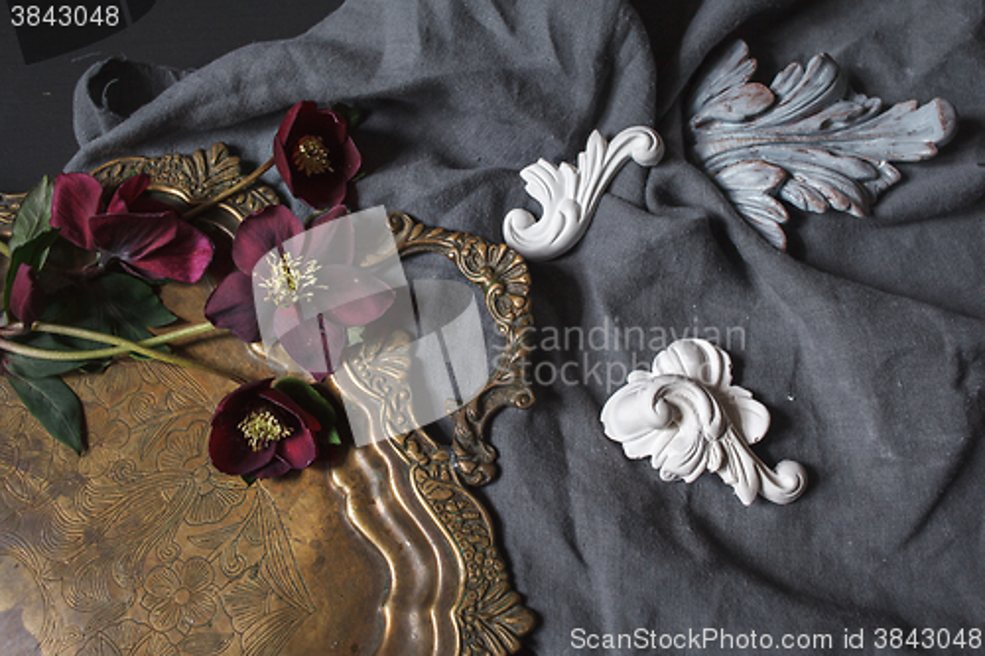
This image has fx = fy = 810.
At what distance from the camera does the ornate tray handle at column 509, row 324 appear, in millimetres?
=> 296 millimetres
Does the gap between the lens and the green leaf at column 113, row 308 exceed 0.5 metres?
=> no
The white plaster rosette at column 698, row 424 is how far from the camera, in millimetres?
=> 292 millimetres
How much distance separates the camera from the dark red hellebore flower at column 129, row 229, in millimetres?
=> 284 millimetres
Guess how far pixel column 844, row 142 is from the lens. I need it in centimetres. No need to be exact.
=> 33 centimetres
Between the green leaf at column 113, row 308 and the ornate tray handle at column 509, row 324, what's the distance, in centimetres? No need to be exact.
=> 15 centimetres
